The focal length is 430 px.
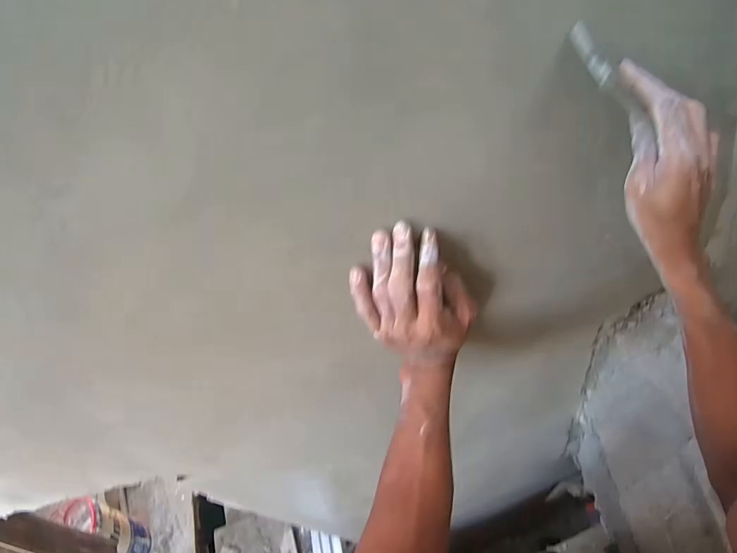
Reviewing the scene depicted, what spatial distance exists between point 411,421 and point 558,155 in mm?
293

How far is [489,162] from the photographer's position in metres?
0.356

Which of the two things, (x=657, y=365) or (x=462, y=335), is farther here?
(x=657, y=365)

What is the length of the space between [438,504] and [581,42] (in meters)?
0.419

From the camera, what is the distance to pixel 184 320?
360mm

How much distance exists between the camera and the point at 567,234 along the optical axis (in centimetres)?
44.3

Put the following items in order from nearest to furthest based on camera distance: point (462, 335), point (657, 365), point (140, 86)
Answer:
point (140, 86) → point (462, 335) → point (657, 365)

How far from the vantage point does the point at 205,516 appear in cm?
154.5

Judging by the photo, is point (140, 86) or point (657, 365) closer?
point (140, 86)

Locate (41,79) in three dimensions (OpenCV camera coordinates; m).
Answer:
(-0.200, -0.130, 0.194)

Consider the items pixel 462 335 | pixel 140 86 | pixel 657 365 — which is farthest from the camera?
pixel 657 365

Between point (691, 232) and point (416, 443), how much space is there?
0.314m

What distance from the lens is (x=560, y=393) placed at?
0.780 metres

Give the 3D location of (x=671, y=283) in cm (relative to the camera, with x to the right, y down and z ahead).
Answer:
(25.2, 0.2, 29.4)

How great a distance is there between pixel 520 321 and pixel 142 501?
196.6cm

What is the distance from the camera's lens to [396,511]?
36.1 centimetres

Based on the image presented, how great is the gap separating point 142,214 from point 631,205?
375 mm

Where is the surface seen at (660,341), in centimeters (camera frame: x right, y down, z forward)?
(47.5, 9.6, 57.7)

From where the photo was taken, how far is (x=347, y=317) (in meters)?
0.410

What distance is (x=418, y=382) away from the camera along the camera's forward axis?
427 millimetres

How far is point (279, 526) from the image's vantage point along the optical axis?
1.456 metres

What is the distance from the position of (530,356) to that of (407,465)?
0.317 metres
